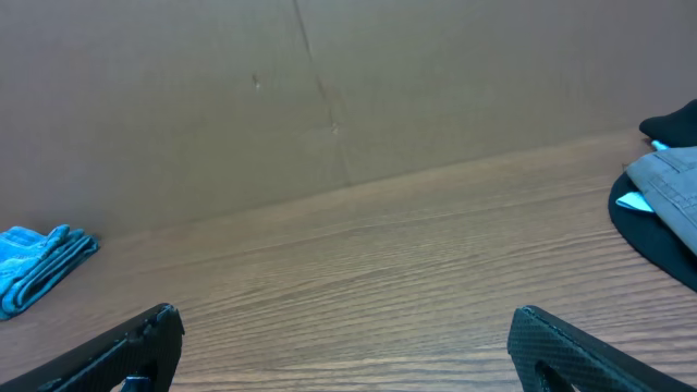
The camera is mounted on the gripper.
What distance separates the spot at pixel <591, 73> from the spot at pixel <615, 29>? Report lengths in centimeters. A rough figure will do. Answer in JSON.
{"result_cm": 6}
Tell me how far into the scene the spot at pixel <373, 69> sits, measured from the camera. Report lengths in centimeters. A rough figure will do. Answer in JSON.
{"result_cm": 55}
Assess if the spot at pixel <615, 29> is at a larger distance from the camera than the spot at pixel <635, 176>. Answer in JSON.
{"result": true}
Depth reading at the spot at pixel <591, 73>? Report lengths in centimeters. A rough figure will do. Answer in JSON.
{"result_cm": 53}
Tell me the distance from the camera to the spot at pixel <224, 204>. Report lengths in centimeters. A rough figure will do. Answer in JSON.
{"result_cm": 70}
